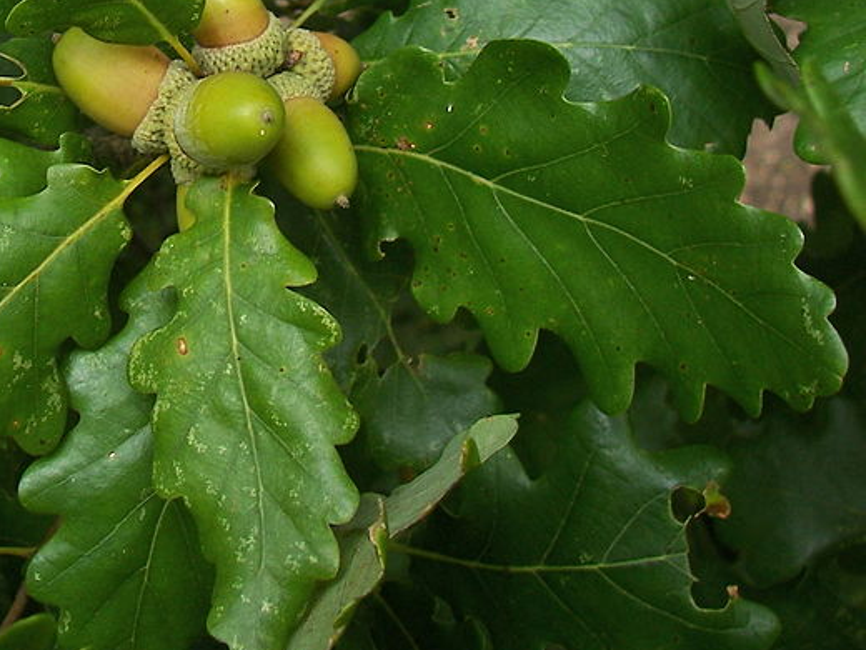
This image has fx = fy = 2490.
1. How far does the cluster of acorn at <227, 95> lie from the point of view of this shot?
Around 35.9 cm.
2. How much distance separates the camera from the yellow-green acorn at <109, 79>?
Looks like 37.5 cm.
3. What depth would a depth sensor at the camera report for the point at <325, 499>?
About 34.3 cm from the camera.
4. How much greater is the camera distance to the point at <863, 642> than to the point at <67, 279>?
About 8.7 cm.
